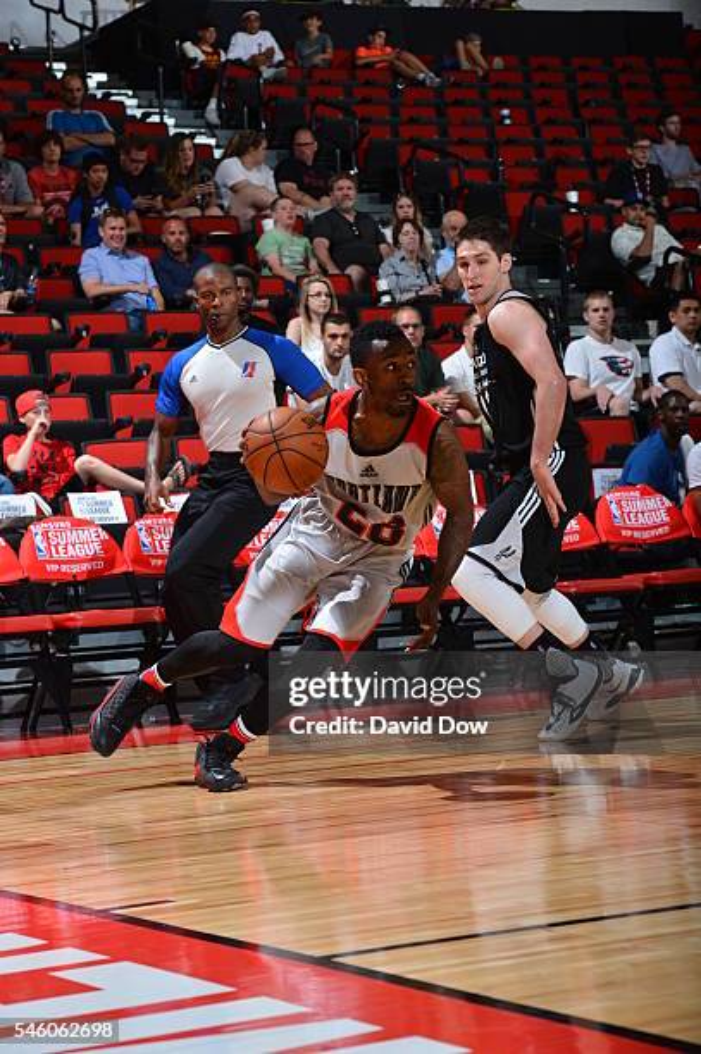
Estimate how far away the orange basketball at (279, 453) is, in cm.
514.1
